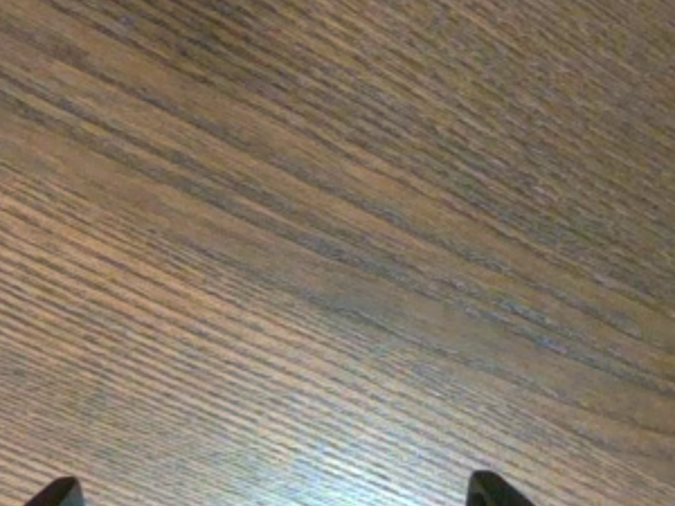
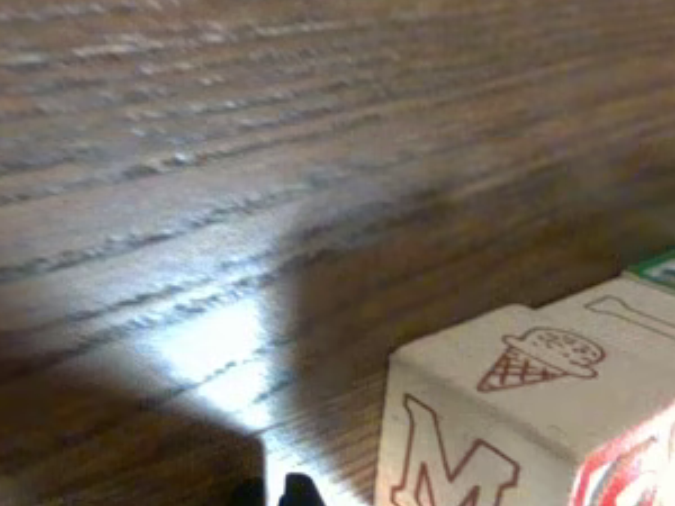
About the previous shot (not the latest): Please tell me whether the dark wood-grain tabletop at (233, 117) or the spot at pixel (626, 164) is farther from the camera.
That's the spot at pixel (626, 164).
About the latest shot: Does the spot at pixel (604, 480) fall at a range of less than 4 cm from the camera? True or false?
false
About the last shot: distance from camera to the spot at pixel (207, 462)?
Estimated at 8.8 cm.
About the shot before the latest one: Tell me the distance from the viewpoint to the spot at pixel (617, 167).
I'd say 16.0 cm.
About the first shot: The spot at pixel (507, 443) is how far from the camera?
The spot at pixel (507, 443) sits about 16.9 cm away.
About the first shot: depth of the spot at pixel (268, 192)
That's 14.1 cm.
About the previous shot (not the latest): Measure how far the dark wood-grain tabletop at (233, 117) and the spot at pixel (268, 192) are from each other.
Best guess: 1.6 cm.
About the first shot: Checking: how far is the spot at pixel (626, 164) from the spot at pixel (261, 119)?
8.0 cm
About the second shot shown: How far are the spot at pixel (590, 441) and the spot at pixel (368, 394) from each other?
approx 3.0 cm
